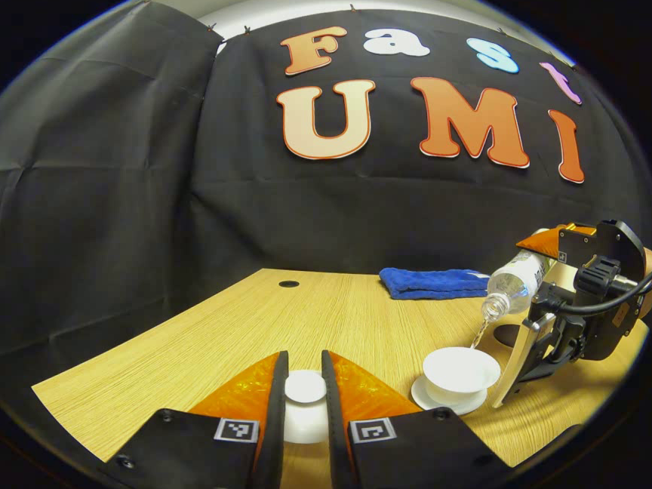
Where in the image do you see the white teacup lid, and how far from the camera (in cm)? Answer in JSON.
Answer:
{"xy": [305, 389], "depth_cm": 9.4}

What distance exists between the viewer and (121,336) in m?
0.460

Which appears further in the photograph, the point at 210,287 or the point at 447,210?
the point at 210,287

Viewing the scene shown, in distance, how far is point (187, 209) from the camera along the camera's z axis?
2.385ft

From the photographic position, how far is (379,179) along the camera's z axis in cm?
64.9

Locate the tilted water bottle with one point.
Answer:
[512,285]

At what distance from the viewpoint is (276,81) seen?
655 millimetres

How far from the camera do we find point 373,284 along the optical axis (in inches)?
24.91

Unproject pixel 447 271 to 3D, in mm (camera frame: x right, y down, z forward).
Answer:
(353, 84, 635)

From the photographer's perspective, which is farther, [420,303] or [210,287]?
[210,287]

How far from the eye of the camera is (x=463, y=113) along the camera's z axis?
543 millimetres

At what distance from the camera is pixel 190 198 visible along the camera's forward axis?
73.6 cm

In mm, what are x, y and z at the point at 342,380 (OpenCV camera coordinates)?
(10, 76, 101)

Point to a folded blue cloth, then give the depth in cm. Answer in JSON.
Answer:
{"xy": [431, 282], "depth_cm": 55.0}

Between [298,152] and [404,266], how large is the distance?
497mm

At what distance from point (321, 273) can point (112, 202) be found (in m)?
0.663

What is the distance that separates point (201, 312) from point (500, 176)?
88.5cm

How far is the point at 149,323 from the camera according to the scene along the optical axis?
0.566 m

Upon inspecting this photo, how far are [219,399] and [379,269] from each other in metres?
0.659

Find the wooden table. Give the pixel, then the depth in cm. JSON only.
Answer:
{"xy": [271, 324], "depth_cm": 40.0}

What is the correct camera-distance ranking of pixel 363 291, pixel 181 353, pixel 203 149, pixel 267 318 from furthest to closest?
pixel 203 149
pixel 363 291
pixel 267 318
pixel 181 353
